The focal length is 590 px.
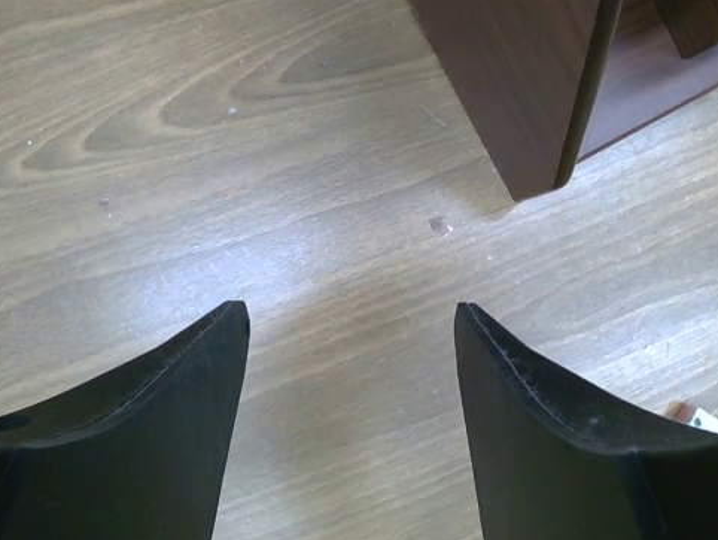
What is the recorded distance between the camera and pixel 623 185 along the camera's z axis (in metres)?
0.277

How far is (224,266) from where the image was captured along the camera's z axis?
264 mm

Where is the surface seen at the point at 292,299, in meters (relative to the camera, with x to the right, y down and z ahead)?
(-0.030, 0.013, 0.265)

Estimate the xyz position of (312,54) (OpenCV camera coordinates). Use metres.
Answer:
(-0.022, -0.101, 0.269)

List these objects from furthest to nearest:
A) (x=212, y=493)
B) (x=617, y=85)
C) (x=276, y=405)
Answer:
(x=276, y=405) > (x=617, y=85) > (x=212, y=493)

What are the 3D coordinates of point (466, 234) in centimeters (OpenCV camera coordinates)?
(5.1, -1.6, 27.1)

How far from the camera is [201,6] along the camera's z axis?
0.874ft

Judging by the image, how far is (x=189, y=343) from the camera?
0.374 feet

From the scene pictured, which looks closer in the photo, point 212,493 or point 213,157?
point 212,493

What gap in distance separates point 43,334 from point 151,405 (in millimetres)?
201

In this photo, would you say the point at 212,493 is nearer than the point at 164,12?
Yes

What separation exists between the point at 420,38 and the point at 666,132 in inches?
5.10

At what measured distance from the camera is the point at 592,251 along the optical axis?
0.902 ft

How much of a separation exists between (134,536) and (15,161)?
23.0 cm

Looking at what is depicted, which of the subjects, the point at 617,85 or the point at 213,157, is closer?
the point at 617,85

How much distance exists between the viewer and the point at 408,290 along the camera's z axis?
26.9 cm

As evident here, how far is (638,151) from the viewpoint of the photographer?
0.278m

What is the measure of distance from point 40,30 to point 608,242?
0.281 metres

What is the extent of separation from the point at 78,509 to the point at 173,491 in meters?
0.032

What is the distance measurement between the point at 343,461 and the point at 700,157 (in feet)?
0.742

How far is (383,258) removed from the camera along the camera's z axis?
0.268 meters

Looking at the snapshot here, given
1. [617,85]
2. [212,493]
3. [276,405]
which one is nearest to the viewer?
[212,493]

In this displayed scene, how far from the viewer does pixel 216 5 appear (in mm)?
267
